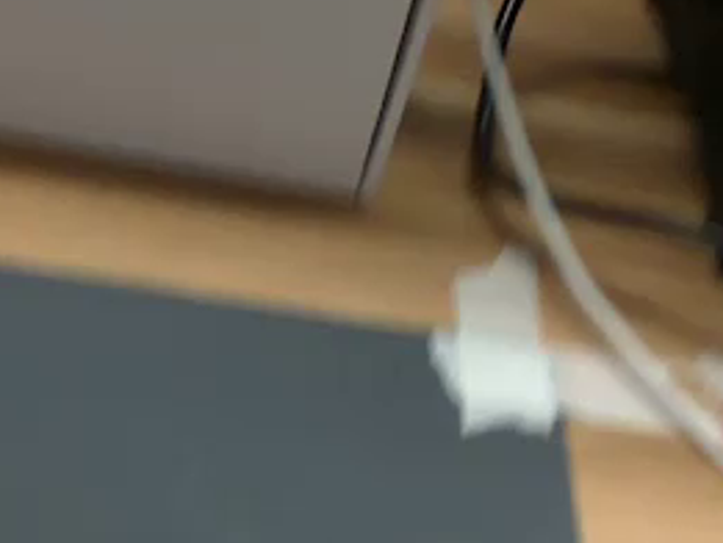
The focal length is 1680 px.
The camera depth at the spot at pixel (685, 259) is 606 mm.
The real-world distance between the spot at pixel (150, 195) and the spot at pixel (198, 519) is approximately 144 mm.
Taking depth into account, the spot at pixel (702, 519) and the spot at pixel (300, 134) are 184 mm apart.
The spot at pixel (702, 519) lies at roughly 511 mm from the camera.
Going straight from the spot at pixel (488, 458) to the spot at pixel (278, 513) covers 72 mm.
The z-distance from the camera to the spot at pixel (278, 513) is 475 mm.
Ranking the spot at pixel (198, 519) and the spot at pixel (300, 134) by depth, the farther comes out as the spot at pixel (300, 134).
